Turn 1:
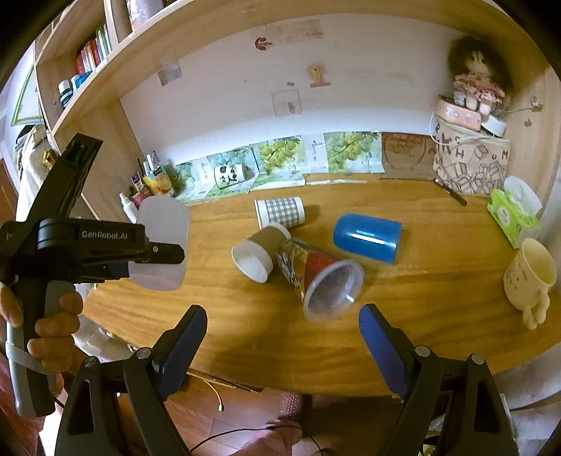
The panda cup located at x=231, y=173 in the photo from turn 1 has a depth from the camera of 57.8 centimeters.
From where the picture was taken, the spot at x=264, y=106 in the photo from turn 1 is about 47.2 centimeters away.
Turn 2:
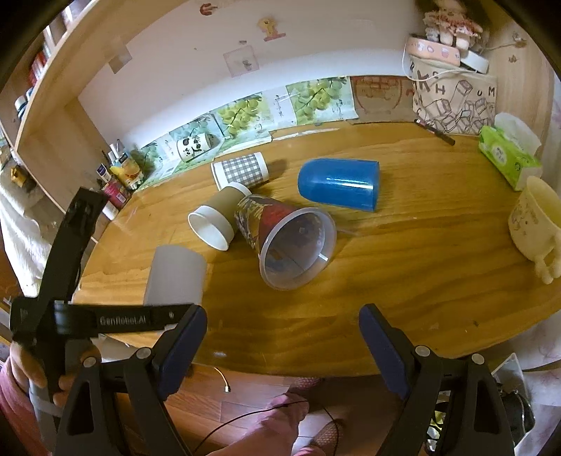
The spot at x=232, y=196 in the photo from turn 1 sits 56.7 centimeters from the camera.
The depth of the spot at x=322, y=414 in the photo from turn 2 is 67.8 centimeters.
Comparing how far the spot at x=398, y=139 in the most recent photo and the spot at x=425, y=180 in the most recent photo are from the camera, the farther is the spot at x=398, y=139 in the most recent photo.
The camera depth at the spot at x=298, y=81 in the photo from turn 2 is 39.8 centimeters.
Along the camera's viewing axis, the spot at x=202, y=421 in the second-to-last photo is 73.1 centimeters out.
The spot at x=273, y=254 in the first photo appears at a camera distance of 31.9 centimeters.
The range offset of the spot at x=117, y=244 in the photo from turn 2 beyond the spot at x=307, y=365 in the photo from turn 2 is 24.4 centimeters.
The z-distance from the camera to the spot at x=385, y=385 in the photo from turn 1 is 19.2 centimeters.
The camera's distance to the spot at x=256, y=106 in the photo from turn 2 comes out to 46.0 centimeters.
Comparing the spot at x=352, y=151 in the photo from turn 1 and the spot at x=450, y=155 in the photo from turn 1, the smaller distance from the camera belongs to the spot at x=450, y=155 in the photo from turn 1.
